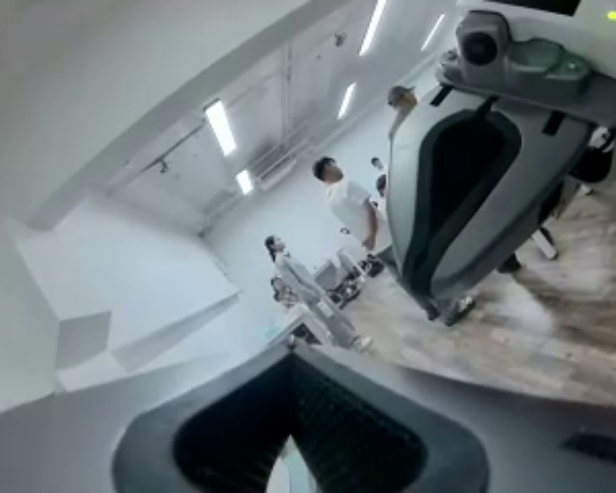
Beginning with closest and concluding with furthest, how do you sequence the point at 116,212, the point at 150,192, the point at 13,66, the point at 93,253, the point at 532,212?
the point at 532,212
the point at 13,66
the point at 93,253
the point at 116,212
the point at 150,192

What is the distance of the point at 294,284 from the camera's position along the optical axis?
10.810ft

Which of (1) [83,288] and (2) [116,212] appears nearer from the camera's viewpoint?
(1) [83,288]

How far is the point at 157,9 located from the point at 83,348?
5.493 ft

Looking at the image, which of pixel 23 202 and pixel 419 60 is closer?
pixel 23 202

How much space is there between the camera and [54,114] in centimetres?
112.6

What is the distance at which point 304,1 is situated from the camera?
4.164 ft

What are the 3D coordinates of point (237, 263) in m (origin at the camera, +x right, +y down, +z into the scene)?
(-1.288, 0.335, 5.616)

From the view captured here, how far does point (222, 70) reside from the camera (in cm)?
130.3

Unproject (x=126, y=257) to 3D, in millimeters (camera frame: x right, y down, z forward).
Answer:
(-1570, 135, 2467)

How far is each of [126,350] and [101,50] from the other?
1.735 meters

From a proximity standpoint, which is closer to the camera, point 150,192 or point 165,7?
point 165,7

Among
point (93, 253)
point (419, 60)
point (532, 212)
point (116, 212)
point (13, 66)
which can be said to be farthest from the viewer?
point (419, 60)

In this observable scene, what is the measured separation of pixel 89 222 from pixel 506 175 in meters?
2.823

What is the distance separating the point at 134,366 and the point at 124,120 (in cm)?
151.4

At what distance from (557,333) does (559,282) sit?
40.5 centimetres

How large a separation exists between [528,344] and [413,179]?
1.868 metres

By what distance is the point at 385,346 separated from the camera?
2.951 metres

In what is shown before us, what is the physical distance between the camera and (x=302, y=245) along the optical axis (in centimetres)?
574.9

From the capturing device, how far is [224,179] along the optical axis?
5.099m

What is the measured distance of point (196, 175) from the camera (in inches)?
168.66

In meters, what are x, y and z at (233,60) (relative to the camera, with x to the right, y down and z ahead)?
(-0.354, -0.882, 1.287)

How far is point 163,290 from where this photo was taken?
2.698 meters
